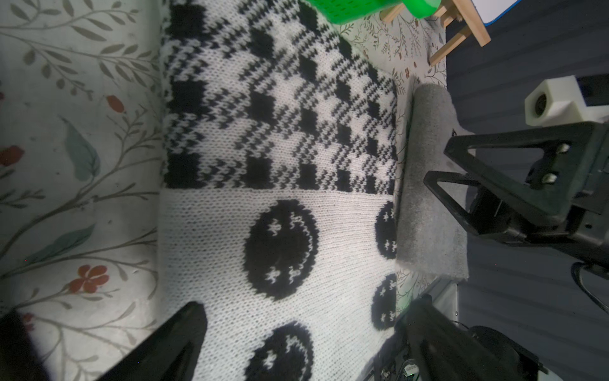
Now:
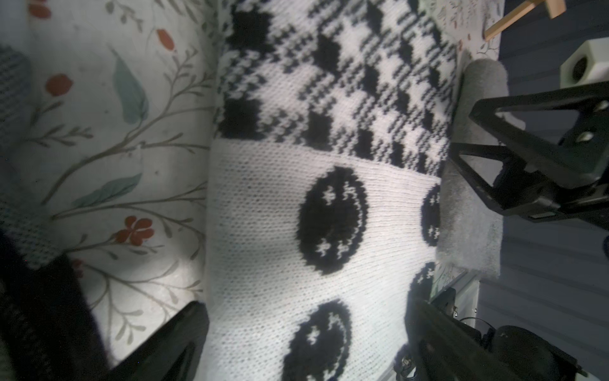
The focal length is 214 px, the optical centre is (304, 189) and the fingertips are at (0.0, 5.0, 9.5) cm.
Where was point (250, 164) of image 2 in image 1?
[193, 209]
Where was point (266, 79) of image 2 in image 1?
[204, 135]
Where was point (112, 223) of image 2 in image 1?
[65, 274]
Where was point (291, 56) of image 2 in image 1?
[225, 114]
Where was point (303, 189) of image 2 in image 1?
[246, 225]
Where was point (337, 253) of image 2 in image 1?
[288, 279]
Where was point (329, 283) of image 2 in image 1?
[282, 308]
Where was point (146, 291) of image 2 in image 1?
[102, 335]
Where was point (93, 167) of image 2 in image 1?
[44, 224]
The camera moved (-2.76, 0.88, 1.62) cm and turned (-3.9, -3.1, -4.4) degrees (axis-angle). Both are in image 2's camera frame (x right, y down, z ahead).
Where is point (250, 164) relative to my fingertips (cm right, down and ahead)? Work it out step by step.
Match in image 1: (193, 209)
Lens distortion: small
With the camera's turn undone = (193, 209) rotated by (3.9, 3.1, 4.4) degrees = (207, 186)
Disparity in x = 207 − 250 = -43 px
Pixels from centre = 207 − 304 = -97 px
Depth = (focal length × move right − pixels from centre × move ahead) / disparity = (214 × (-2.76) − (-97) × 1.62) / (-43) = (-590.64 − (-157.14)) / (-43) = -433.5 / (-43) = 10.1 cm
Right of the camera = (x − centre x) × depth / focal length = (250 − 304) × 10.1 / 214 = -2.5 cm
Down from the camera = (y − centre y) × depth / focal length = (164 − 189) × 10.1 / 214 = -1.2 cm
From the fingertips = (right, down, depth) − fingertips = (-2.5, -1.2, 10.1) − (0.0, 5.0, 9.5) = (-2.5, -6.2, 0.6) cm
Would closing now pinch that exact spot? no
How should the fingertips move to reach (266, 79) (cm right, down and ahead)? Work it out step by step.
Match in image 1: (204, 135)
Lens distortion: small
With the camera's turn undone = (204, 135) rotated by (3.9, 3.1, 4.4) degrees = (221, 114)
Disparity in x = 221 − 266 = -45 px
Pixels from centre = 221 − 304 = -83 px
Depth = (focal length × move right − pixels from centre × move ahead) / disparity = (214 × (-2.76) − (-83) × 1.62) / (-45) = (-590.64 − (-134.46)) / (-45) = -456.18 / (-45) = 10.1 cm
Right of the camera ≈ -1.8 cm
Down from the camera ≈ -4.9 cm
From the fingertips = (right, down, depth) − fingertips = (-1.8, -4.9, 10.1) − (0.0, 5.0, 9.5) = (-1.8, -9.9, 0.6) cm
Would closing now pinch that exact spot? no
